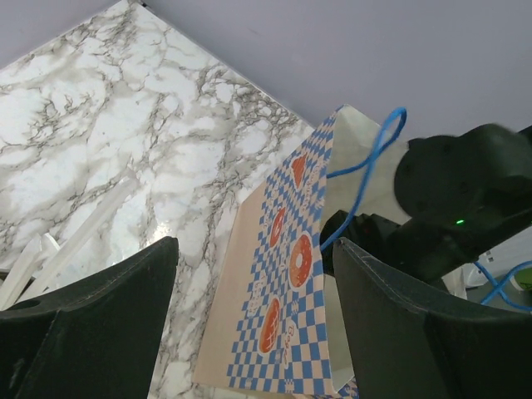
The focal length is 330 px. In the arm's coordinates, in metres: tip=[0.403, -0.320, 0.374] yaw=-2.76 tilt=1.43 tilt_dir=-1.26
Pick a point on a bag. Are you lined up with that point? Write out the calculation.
Bag: at (287, 273)
Where the gripper would land if lowered straight down: (146, 343)
Error right in the image ≈ 0.085 m
Error up in the image ≈ 0.037 m
Image right, in the arm's axes = (cos(yaw), sin(yaw)) = (cos(-2.76), sin(-2.76)) = (-0.928, -0.372)
Image up, in the arm's axes = (-sin(yaw), cos(yaw)) = (0.372, -0.928)
Move = error right × image right + error up × image up = 0.085 × (-0.928, -0.372) + 0.037 × (0.372, -0.928) = (-0.065, -0.066) m
Goal = tip + move = (0.403, -0.320) + (-0.065, -0.066) = (0.338, -0.386) m
Distance to move = √((-0.065)² + (-0.066)²) = 0.093 m
Lined up (within 0.02 m)? 0.093 ≥ 0.02, so no
